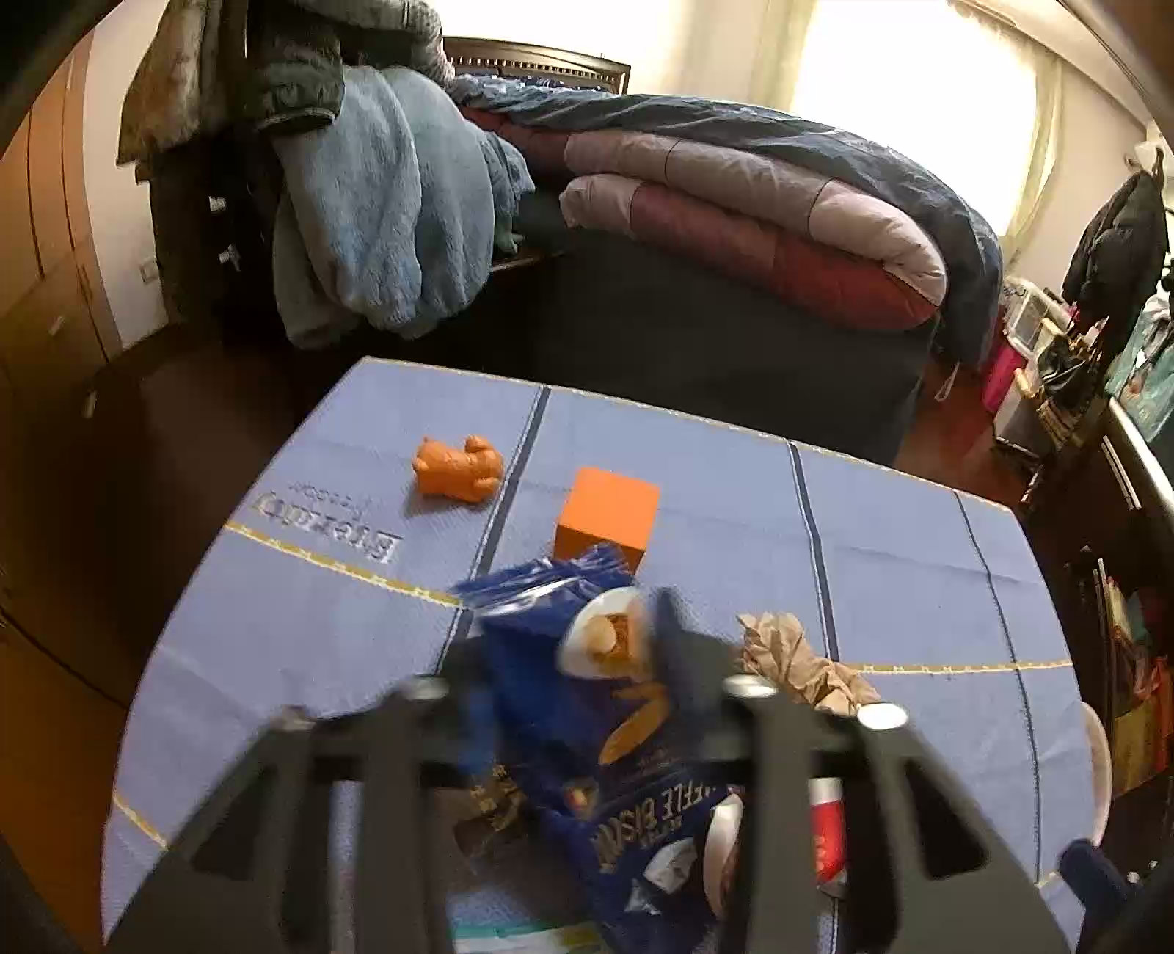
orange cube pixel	column 606, row 517
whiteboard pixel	No whiteboard in this image
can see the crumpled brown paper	Y
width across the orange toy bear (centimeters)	2.7
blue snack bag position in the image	column 579, row 682
